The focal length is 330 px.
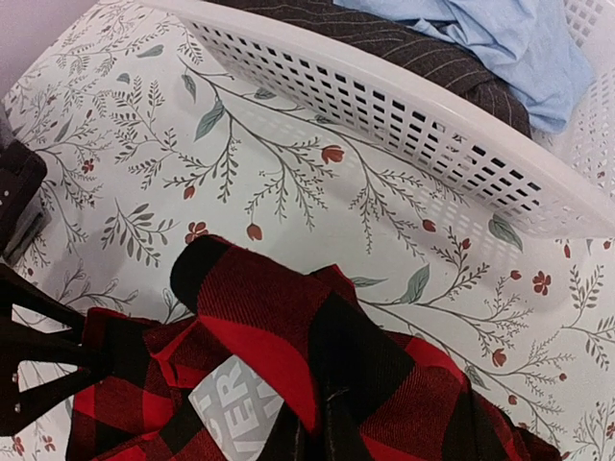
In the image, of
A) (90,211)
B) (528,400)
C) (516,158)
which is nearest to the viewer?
(516,158)

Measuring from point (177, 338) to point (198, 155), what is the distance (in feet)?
0.429

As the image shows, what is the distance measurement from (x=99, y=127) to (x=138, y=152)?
0.207ft

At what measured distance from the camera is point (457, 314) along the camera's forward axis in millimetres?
181

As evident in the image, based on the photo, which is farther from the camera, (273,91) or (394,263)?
(273,91)

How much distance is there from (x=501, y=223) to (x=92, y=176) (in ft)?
1.022

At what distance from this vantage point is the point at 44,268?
201 mm

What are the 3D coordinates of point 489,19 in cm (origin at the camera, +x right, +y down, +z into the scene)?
(10.8, -12.5, 14.7)

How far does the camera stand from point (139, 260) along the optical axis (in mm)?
200

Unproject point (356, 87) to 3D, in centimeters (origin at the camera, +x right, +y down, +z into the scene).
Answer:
(2.3, -6.8, 14.7)

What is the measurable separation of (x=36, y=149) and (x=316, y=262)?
0.297 meters

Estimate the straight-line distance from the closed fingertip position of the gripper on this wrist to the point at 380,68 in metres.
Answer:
0.116

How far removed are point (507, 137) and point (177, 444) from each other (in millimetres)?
197

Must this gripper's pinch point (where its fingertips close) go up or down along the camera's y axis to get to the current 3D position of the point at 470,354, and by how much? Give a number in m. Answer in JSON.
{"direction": "down", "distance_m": 0.024}

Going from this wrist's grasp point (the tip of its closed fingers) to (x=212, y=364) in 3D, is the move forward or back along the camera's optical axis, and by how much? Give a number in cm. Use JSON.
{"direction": "forward", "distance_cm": 5.0}

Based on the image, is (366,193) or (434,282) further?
(366,193)

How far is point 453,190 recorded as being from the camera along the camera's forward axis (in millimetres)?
207

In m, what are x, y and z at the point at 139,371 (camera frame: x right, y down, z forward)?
(-0.098, 0.082, 0.159)

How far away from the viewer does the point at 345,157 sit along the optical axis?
0.218 meters

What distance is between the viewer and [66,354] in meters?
0.129

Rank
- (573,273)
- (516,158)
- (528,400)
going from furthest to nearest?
(573,273)
(528,400)
(516,158)

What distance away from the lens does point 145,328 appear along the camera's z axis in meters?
0.165

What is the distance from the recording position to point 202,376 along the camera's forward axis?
5.72 inches

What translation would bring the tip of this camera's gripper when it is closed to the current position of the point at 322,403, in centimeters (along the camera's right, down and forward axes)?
(0.2, -0.6, -1.5)

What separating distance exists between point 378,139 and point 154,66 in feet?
0.731

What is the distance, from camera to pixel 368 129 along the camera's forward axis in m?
0.192

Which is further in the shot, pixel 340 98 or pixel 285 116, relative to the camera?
pixel 285 116
